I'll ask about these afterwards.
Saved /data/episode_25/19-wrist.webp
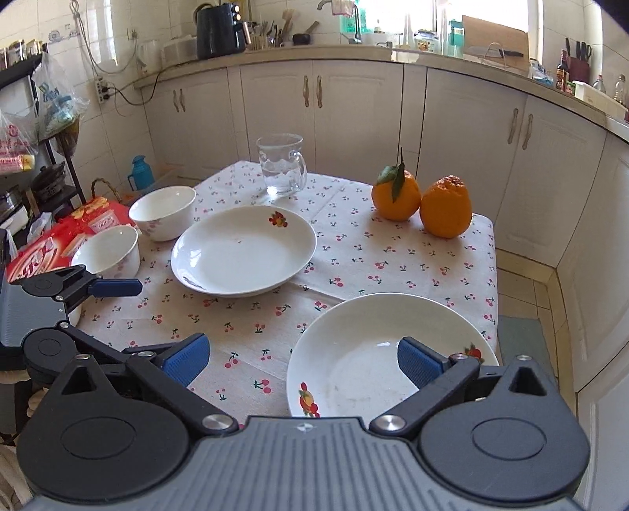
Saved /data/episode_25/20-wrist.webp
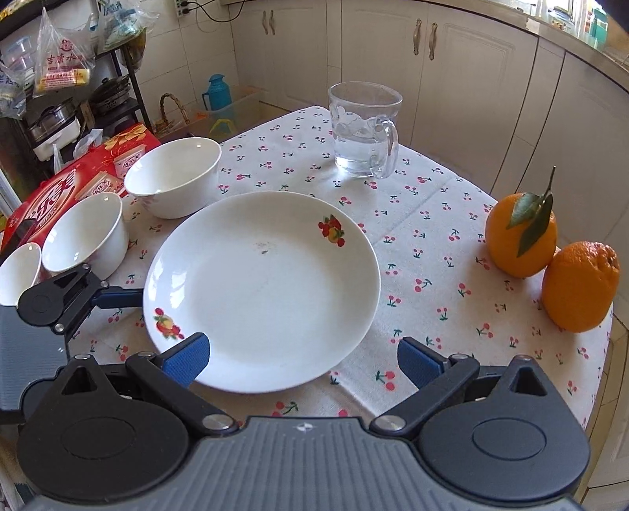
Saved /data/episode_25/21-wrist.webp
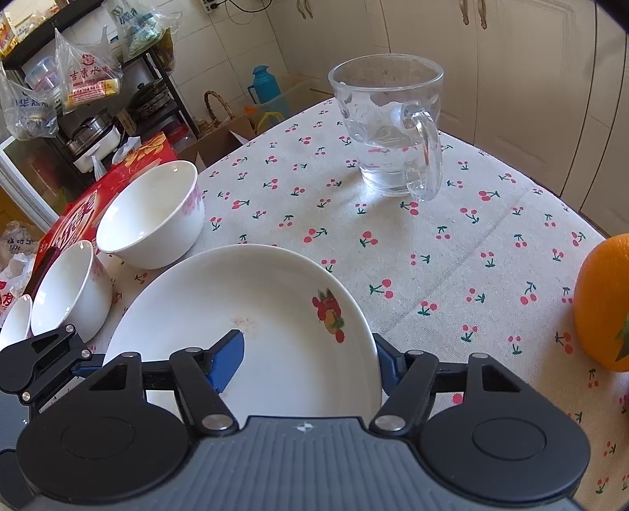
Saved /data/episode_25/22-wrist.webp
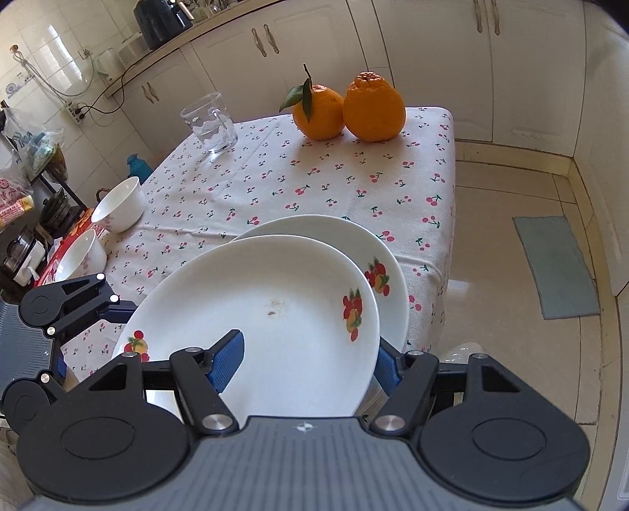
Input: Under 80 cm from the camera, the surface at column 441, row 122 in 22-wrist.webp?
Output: yes
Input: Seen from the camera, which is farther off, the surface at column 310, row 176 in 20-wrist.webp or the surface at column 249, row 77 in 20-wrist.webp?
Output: surface at column 249, row 77 in 20-wrist.webp
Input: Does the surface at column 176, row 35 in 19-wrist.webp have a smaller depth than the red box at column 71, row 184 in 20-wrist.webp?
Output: no
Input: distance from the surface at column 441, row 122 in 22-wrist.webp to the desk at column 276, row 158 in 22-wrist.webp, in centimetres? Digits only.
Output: 24.3
